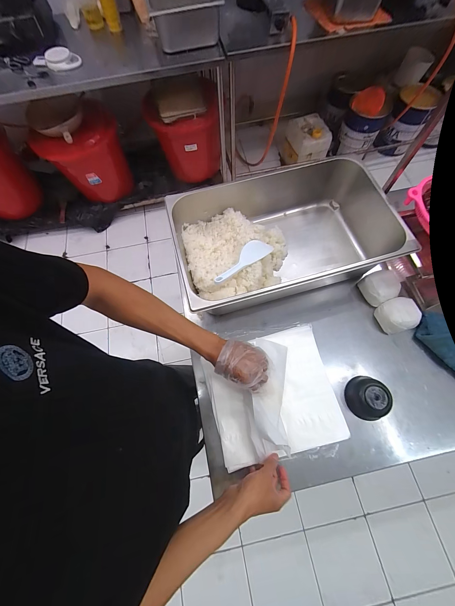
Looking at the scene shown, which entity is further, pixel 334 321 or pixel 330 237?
pixel 330 237

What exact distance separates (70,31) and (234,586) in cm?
294.4

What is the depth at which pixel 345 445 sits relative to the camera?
0.507m

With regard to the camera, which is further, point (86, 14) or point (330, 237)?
point (86, 14)

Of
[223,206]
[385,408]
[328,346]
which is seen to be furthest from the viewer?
[223,206]

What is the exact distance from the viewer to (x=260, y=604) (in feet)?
3.401

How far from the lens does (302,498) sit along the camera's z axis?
1.251 m

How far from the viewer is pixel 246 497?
0.381 m

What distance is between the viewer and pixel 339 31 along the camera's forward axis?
1130 millimetres

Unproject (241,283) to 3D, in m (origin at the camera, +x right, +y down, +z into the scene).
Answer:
(0.035, -0.048, 0.591)

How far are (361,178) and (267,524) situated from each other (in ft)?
4.992

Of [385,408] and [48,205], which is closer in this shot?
[385,408]

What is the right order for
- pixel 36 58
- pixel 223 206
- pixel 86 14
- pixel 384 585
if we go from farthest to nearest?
pixel 86 14 > pixel 36 58 > pixel 384 585 > pixel 223 206

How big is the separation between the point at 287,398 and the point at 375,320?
0.309 metres

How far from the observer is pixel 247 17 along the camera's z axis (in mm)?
1157

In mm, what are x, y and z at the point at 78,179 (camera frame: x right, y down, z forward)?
(-979, -814, 1561)

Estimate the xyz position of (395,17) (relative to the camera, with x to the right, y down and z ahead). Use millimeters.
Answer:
(814, -1382, 1148)

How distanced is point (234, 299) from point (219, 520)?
0.363m

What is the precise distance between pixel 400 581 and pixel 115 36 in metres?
3.139

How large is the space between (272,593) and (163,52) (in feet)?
8.298

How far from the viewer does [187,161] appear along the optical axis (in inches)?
64.47

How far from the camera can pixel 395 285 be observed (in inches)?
23.23

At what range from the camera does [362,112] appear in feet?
5.476
